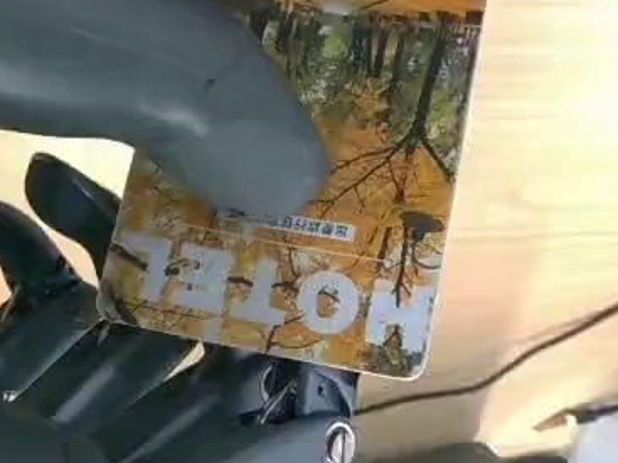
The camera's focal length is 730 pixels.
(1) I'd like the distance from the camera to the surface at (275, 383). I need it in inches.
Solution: around 5.0 inches
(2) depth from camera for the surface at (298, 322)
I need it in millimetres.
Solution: around 120 millimetres
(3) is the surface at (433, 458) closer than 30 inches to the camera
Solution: yes
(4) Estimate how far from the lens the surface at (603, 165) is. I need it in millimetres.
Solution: around 386 millimetres
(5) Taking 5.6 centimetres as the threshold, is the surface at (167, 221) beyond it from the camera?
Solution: yes
